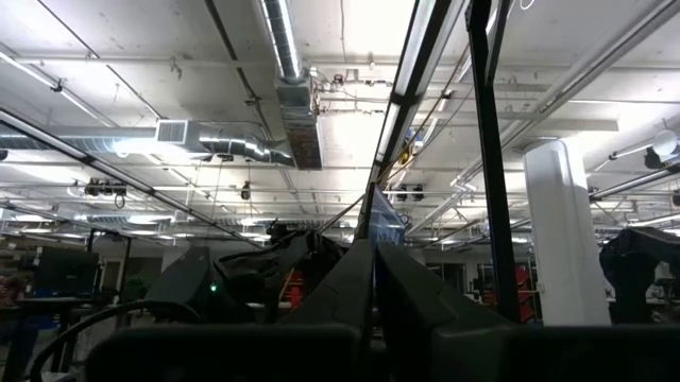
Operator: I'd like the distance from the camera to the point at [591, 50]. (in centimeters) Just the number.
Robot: 249
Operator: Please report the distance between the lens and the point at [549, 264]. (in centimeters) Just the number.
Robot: 345
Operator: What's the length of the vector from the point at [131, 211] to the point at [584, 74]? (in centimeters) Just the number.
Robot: 631
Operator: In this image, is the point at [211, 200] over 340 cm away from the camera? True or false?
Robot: True
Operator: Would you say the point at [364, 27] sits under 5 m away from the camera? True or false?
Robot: True
